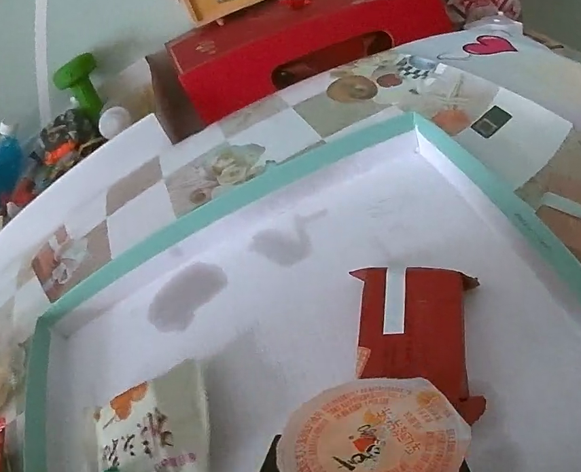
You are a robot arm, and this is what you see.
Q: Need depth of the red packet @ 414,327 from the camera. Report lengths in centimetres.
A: 15.3 cm
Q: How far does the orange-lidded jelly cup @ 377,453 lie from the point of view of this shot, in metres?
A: 0.093 m
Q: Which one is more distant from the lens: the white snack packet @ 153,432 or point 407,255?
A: point 407,255
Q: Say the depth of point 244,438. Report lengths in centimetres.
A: 17.5 cm
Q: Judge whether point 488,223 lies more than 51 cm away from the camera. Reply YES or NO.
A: NO
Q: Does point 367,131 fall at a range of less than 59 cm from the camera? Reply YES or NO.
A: YES
